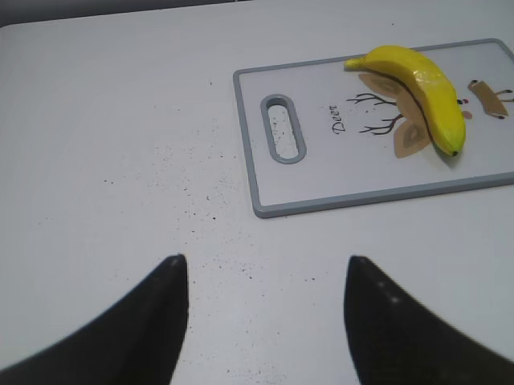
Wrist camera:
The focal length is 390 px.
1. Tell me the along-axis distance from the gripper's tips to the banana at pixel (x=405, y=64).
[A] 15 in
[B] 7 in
[A]
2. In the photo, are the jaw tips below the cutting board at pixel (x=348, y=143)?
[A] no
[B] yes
[B]
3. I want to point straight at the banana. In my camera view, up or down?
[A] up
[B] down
[A]
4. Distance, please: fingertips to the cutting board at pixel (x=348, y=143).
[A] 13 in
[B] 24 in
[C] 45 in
[A]
